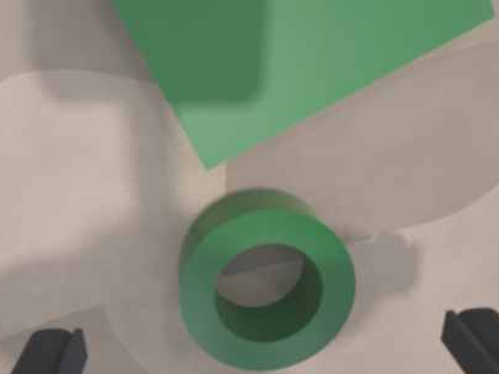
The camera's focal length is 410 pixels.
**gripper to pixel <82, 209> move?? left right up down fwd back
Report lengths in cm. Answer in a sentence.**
Pixel <82, 209> is 5.2 cm to the left, 1.5 cm up and 3.6 cm forward.

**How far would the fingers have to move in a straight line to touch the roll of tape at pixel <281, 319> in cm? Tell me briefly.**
Approximately 3.3 cm.

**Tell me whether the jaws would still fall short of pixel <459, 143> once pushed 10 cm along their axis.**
nope

